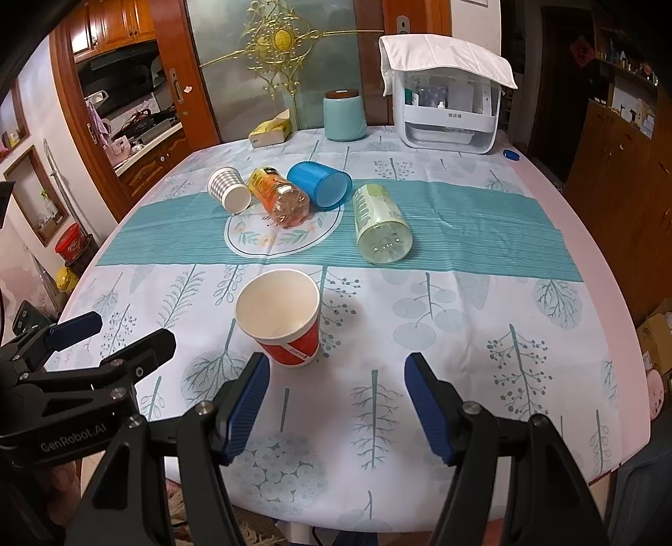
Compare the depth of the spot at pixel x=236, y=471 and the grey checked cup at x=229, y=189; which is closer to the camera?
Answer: The spot at pixel x=236, y=471 is closer.
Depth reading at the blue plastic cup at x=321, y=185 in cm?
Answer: The camera is 36 centimeters from the blue plastic cup at x=321, y=185.
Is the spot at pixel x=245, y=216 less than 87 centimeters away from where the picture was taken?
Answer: Yes
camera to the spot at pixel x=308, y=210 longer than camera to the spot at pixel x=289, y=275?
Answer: Yes
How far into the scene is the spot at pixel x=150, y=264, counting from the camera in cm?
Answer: The depth is 37 centimeters.
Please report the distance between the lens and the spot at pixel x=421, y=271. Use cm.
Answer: Roughly 30 centimeters from the viewpoint.
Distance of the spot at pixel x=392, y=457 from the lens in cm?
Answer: Looks like 18 centimeters.
